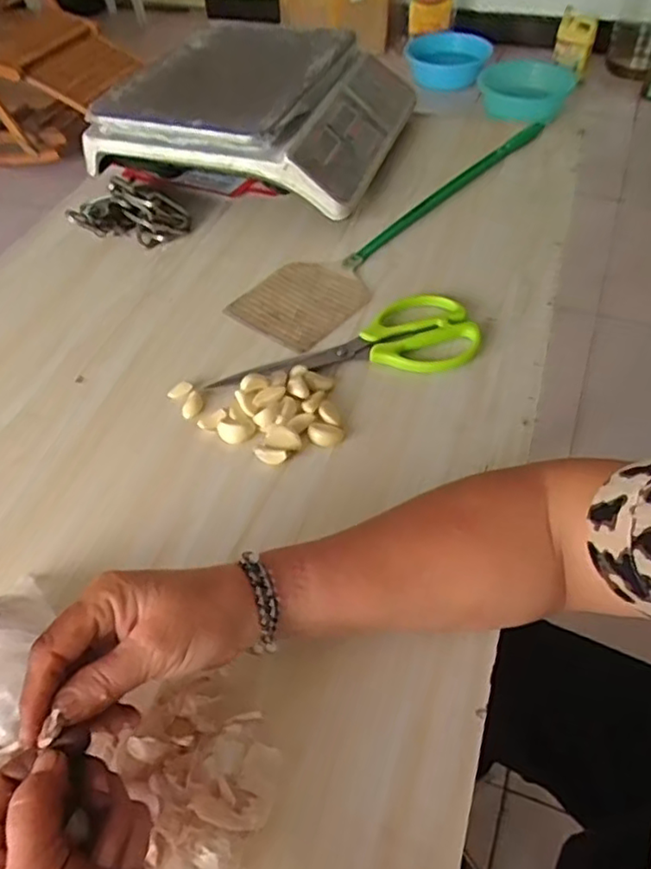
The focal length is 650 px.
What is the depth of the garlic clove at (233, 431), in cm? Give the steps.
Edge pixels: (216, 430), (255, 430)
True span ≈ 3.3 cm
Span in the image = 255 - 216 = 39 px
Depth = focal length × true span / span in the image = 650 × 3.3 / 39 = 55.0 cm
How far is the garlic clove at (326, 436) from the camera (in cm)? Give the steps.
Edge pixels: (307, 431), (343, 439)
True span ≈ 3.0 cm
Span in the image = √((343 - 307)² + (439 - 431)²) = 37 px
Depth = focal length × true span / span in the image = 650 × 3.0 / 37 = 52.7 cm
